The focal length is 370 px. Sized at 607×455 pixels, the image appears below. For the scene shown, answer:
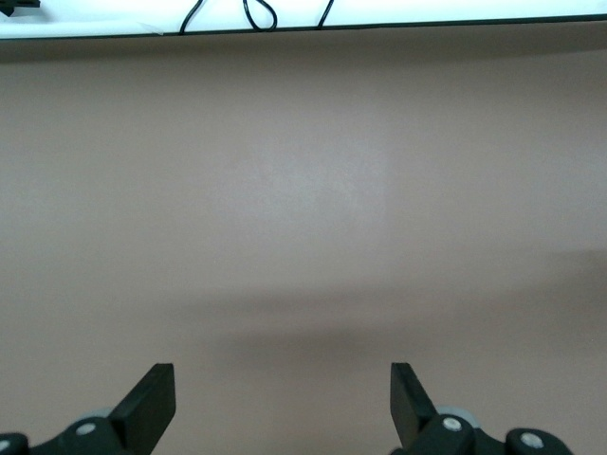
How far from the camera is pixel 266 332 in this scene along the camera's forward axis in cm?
58.2

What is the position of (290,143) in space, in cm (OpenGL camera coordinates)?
(-2.5, 14.0, -58.5)

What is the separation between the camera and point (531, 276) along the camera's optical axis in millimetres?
587

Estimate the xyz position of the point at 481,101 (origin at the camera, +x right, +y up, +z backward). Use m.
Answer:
(0.282, 0.209, -0.588)

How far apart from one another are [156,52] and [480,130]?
53.5 cm

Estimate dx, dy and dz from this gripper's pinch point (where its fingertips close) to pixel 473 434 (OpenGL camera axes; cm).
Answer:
(5.6, 0.7, 6.5)

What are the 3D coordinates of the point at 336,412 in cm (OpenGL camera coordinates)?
(4.7, -28.8, -58.2)

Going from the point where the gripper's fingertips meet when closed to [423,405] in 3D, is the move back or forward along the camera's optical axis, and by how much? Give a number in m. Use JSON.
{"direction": "back", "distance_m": 0.049}

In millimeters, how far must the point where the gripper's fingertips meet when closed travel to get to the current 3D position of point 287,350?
437

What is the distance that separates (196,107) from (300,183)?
0.672 feet

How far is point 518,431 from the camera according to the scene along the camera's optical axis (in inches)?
3.85

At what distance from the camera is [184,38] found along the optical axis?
0.584 meters

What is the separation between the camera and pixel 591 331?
1.925 ft

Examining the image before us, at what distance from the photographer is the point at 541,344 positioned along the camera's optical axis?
586 mm

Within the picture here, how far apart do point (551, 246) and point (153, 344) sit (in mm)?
657

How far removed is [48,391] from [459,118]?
787 mm

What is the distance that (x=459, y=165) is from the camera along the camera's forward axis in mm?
587

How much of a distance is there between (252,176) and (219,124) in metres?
0.099

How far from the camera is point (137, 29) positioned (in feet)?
1.910

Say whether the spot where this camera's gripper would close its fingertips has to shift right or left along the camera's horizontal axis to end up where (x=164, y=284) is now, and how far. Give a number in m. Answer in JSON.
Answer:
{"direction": "left", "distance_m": 0.215}

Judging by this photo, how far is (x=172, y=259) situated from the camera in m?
0.583

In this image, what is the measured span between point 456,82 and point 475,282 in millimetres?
321
